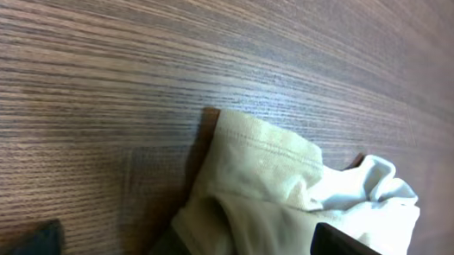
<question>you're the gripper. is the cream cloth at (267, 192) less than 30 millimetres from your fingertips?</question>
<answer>No.</answer>
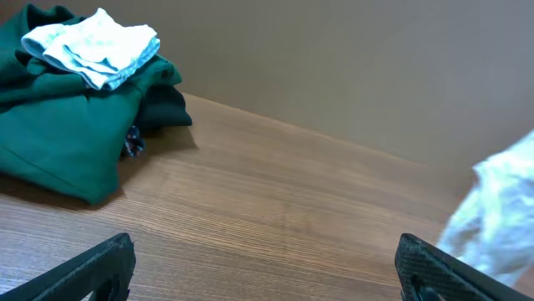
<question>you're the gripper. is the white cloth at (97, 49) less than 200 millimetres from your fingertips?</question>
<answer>No.</answer>
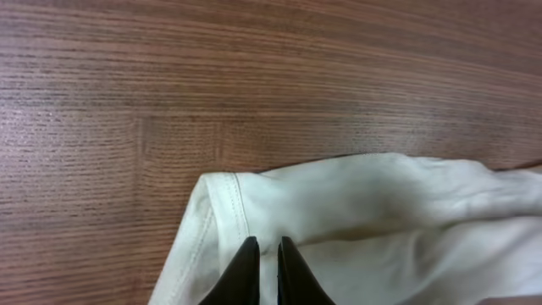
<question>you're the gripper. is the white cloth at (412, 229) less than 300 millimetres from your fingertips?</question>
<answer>Yes.</answer>
